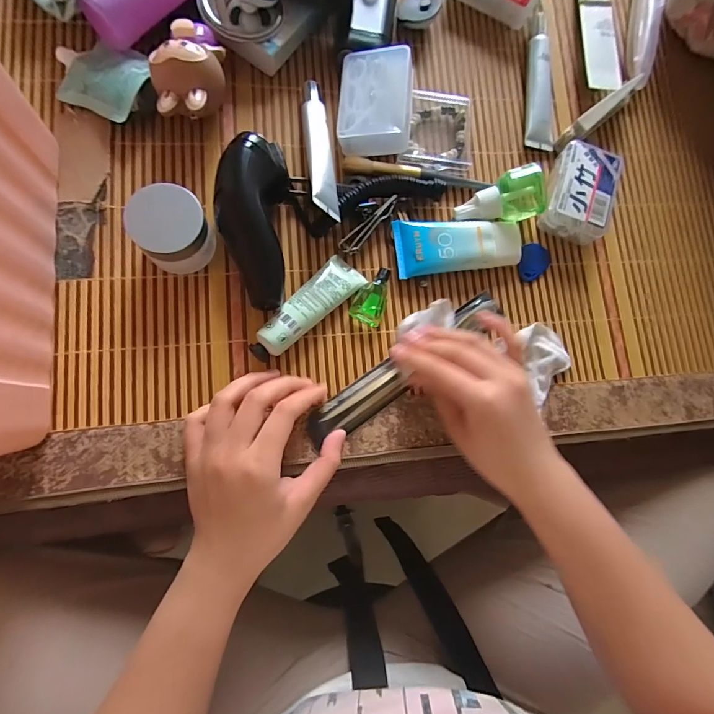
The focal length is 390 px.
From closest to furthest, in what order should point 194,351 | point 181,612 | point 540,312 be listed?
point 181,612 < point 194,351 < point 540,312

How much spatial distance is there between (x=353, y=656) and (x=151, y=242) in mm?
401

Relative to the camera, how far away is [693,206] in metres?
0.37

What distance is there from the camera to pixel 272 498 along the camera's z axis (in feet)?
0.85

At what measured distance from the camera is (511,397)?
26.5cm

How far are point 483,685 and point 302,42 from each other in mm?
602

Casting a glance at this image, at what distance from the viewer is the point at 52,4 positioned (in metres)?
0.30

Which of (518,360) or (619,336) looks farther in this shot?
(619,336)

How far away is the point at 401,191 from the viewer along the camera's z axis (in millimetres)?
343

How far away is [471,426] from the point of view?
0.28 m

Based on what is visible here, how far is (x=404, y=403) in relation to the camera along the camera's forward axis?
32.7 cm

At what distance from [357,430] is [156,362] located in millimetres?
168

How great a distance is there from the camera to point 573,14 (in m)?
0.39

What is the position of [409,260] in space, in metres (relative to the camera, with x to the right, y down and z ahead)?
(0.047, -0.085, 0.336)

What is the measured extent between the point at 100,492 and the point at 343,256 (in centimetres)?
26.1

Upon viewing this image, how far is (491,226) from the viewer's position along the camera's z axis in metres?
0.34

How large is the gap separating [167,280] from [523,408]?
0.29 metres

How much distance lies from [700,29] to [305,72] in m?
0.40

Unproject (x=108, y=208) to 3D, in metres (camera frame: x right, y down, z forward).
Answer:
(-0.200, -0.120, 0.313)

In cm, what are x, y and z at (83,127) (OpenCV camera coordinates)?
(-22.4, -18.9, 31.8)

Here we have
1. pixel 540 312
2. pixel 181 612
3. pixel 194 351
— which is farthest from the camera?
pixel 540 312

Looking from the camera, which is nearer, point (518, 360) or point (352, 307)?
point (518, 360)

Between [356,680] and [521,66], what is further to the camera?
[521,66]
